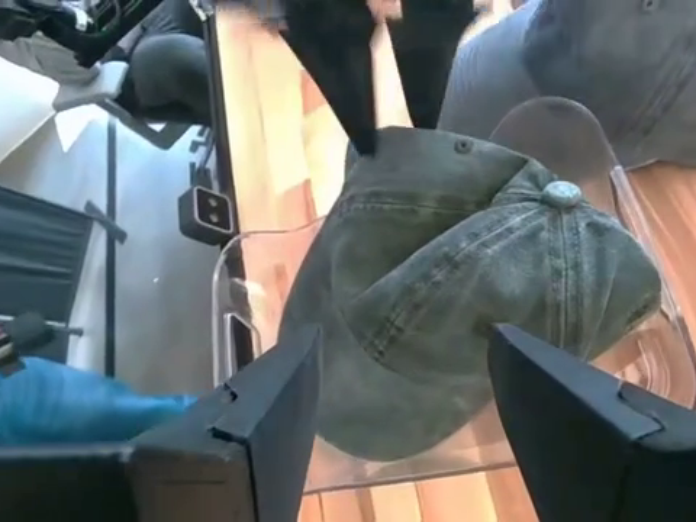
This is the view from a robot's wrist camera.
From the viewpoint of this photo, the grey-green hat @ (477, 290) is 0.204m away.
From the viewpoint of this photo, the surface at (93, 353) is 2.095m away.
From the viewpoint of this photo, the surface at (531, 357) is 0.084m away.
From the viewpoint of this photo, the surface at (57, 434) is 0.795m away.
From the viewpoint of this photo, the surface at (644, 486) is 0.055m away.
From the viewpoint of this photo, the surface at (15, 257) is 2.014m away.
